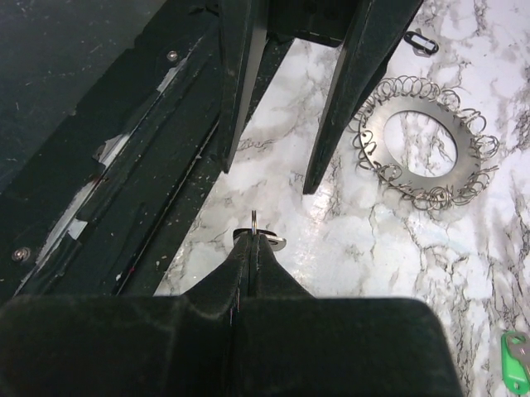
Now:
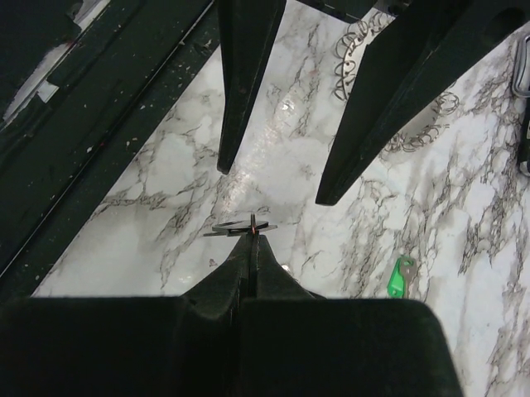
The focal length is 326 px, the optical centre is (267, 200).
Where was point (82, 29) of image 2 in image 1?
[106, 166]
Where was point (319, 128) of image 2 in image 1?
[353, 204]
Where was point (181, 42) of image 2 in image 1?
[198, 156]
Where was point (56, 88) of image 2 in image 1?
[85, 223]
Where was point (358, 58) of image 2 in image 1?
[372, 126]
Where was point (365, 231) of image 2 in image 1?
[445, 307]
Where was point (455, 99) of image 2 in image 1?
[492, 140]
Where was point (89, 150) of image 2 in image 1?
[118, 277]
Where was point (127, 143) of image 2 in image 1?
[157, 263]
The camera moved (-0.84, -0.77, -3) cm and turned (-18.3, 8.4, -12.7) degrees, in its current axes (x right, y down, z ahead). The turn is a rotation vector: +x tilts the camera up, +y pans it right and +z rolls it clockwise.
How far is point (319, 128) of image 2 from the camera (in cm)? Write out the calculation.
Match in image 1: (353, 204)
Lens distortion: small
Without the rotation = (353, 204) rotated by (18.3, -8.4, 12.7) degrees = (314, 113)
Shift in y = 113 - 128 = -15 px
Pixels from centre = 113 - 200 = -87 px
Depth = (focal length * move down - pixels from centre * move ahead) / shift = (326 * (-0.77) - (-87) * (-3)) / (-15) = (-251.02 - 261) / (-15) = -512.02 / (-15) = 34.1 cm
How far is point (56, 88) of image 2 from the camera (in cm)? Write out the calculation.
Match in image 1: (85, 223)
Lens distortion: small
Without the rotation = (85, 223) rotated by (18.3, -8.4, 12.7) degrees = (16, 61)
Shift in x = 16 - 56 = -40 px
Pixels from centre = 16 - 267 = -251 px
Depth = (focal length * move right - pixels from centre * move ahead) / shift = (326 * (-0.84) - (-251) * (-3)) / (-40) = (-273.84 - 753) / (-40) = -1026.84 / (-40) = 25.7 cm
